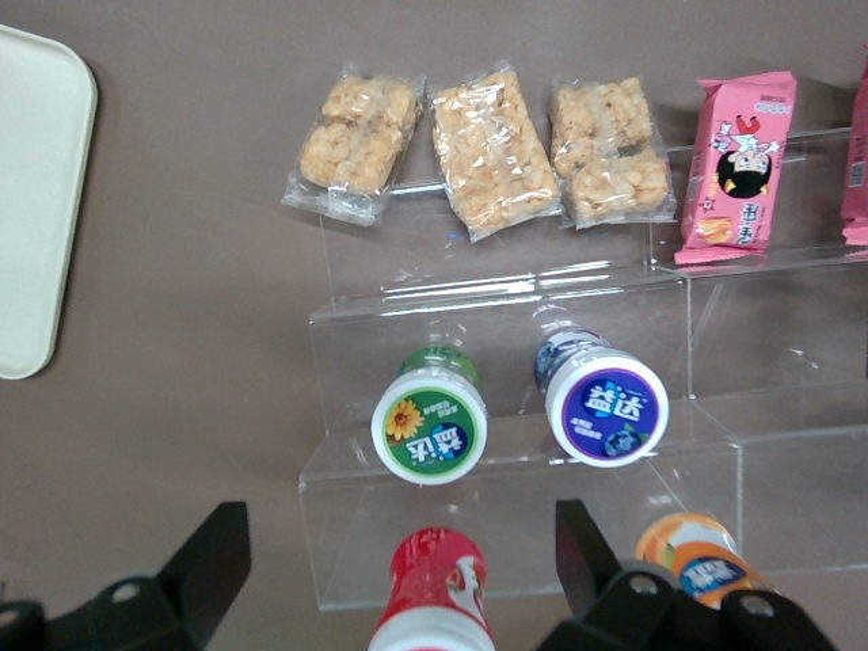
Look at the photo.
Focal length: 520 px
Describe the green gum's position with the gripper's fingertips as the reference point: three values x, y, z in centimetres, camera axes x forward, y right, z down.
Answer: (9.4, 0.5, -0.8)
